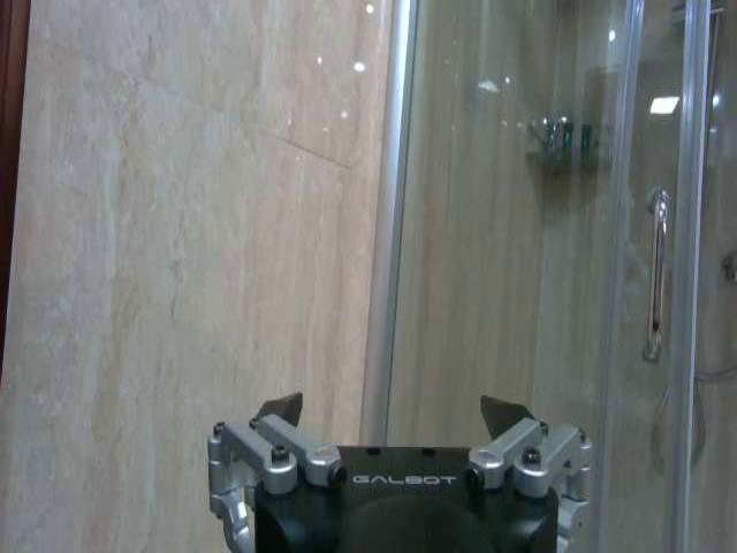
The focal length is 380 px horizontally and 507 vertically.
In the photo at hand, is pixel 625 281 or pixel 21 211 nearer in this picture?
pixel 21 211

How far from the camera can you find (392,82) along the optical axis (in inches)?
26.76

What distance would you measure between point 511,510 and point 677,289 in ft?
1.451

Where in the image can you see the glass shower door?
(518,265)

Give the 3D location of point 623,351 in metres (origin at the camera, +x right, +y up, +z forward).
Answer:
(0.296, -0.062, 0.440)

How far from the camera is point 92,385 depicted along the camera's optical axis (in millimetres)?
397

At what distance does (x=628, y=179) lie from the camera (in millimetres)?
451

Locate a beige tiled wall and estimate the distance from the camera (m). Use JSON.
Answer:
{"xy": [184, 232], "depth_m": 0.453}

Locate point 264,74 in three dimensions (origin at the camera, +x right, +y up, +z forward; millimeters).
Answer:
(-150, 215, 517)

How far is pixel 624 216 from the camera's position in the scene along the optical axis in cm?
45.1

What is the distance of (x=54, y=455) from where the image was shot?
37.9 centimetres

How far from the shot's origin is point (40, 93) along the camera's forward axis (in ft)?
1.185

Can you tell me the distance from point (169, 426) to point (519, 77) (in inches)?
24.62

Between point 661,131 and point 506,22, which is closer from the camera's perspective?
point 661,131

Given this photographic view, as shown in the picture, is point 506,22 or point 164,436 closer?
point 164,436

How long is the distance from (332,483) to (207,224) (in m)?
0.415

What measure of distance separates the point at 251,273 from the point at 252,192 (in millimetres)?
83

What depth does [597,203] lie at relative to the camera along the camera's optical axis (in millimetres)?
477

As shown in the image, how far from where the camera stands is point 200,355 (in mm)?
473
